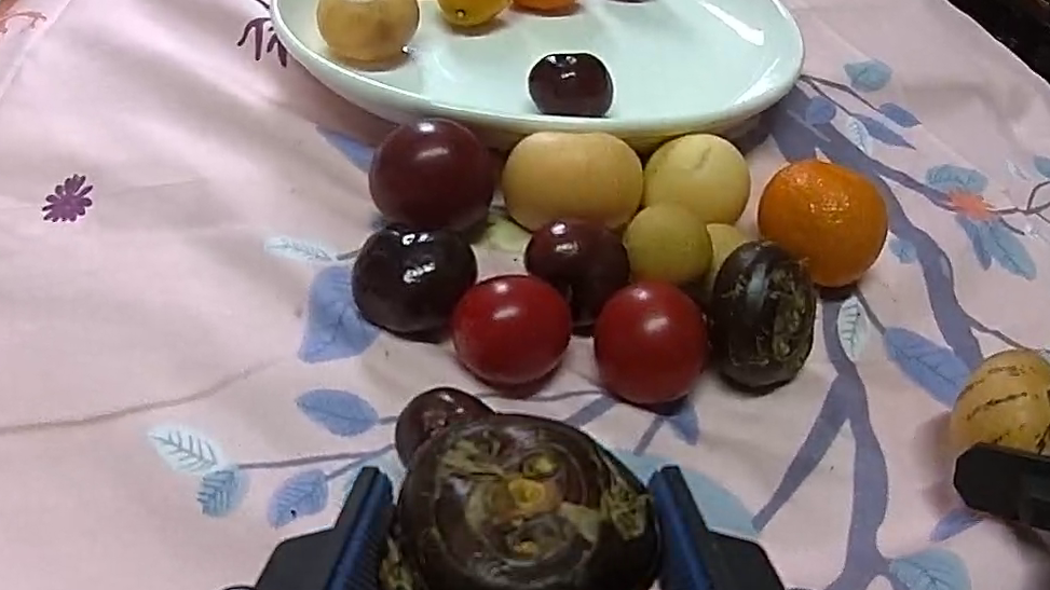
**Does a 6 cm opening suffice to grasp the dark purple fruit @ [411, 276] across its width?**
yep

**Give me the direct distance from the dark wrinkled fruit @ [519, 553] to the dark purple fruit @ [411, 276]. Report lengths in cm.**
10.1

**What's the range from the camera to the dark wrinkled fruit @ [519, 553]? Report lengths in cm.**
9.7

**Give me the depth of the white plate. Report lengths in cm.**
31.7

